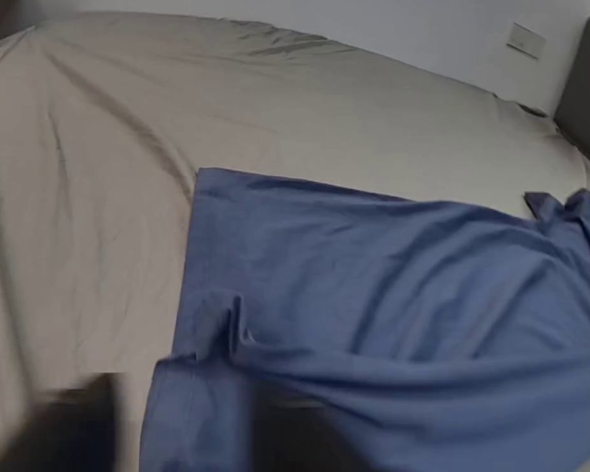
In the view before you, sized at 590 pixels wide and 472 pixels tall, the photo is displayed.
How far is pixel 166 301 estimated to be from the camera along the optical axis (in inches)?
9.51

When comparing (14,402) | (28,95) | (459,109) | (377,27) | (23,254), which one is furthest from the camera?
(377,27)

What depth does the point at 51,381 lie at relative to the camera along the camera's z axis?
6.72 inches

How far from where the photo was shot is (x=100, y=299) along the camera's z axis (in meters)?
0.22

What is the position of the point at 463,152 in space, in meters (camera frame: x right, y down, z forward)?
(0.322, -0.145, 0.633)

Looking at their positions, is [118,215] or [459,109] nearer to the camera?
[118,215]

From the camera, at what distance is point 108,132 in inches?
15.38

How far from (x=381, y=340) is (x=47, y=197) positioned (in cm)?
31.8

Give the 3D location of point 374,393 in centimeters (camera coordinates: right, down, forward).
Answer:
(5.1, 9.1, 20.2)

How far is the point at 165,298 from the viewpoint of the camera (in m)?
0.24

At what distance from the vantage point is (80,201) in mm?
289

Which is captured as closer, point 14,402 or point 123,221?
point 14,402

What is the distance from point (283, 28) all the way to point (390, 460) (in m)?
1.29

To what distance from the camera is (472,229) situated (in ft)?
1.35

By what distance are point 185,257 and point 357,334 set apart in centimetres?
14.6

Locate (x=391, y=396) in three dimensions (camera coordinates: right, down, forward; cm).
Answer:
(6.2, 9.4, 20.3)

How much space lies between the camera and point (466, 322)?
308 mm

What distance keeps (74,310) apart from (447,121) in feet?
2.64

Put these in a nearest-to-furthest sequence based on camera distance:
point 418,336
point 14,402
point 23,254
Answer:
1. point 14,402
2. point 23,254
3. point 418,336

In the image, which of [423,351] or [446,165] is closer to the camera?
[423,351]

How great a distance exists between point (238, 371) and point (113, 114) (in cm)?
39.2

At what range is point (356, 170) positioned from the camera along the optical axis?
46.0 centimetres

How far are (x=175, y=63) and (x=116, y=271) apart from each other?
21.66 inches
